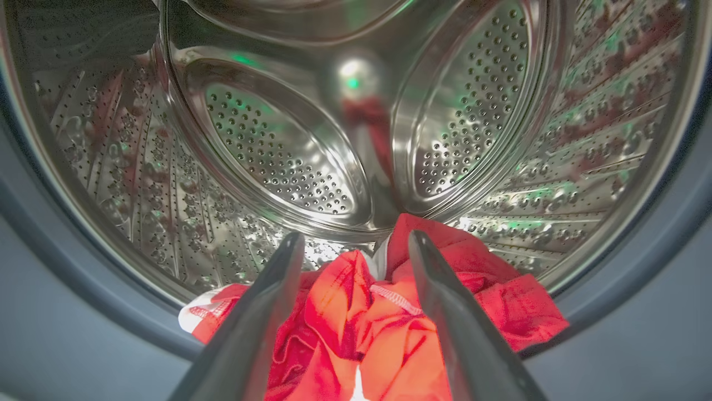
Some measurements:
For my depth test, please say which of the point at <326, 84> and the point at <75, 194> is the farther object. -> The point at <326, 84>.
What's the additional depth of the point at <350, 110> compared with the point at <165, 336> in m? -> 0.213 m.
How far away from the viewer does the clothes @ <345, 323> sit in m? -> 0.166 m.
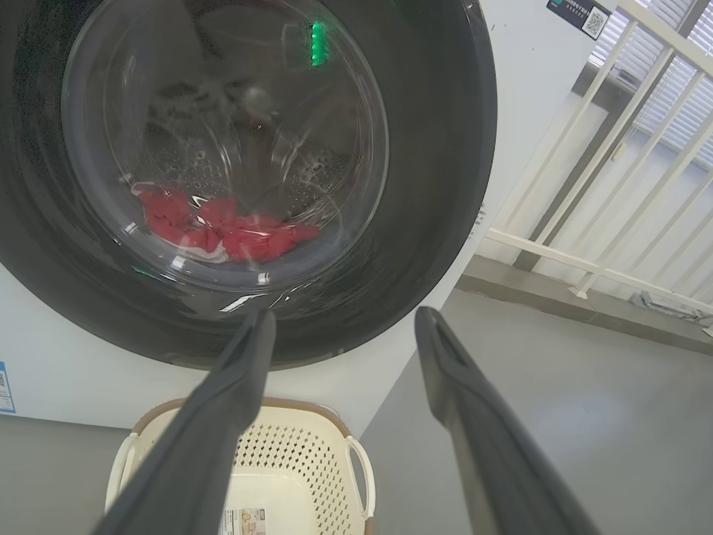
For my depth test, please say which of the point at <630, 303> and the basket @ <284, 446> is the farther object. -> The point at <630, 303>.
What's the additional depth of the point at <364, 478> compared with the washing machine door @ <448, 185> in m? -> 0.121 m.
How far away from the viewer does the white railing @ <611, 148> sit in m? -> 1.342 m.
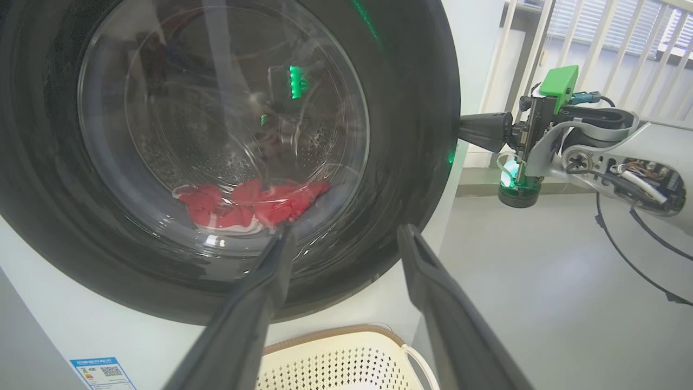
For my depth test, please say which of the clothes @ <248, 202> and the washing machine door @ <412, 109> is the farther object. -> The clothes.
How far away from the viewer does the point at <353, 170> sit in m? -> 0.341 m.
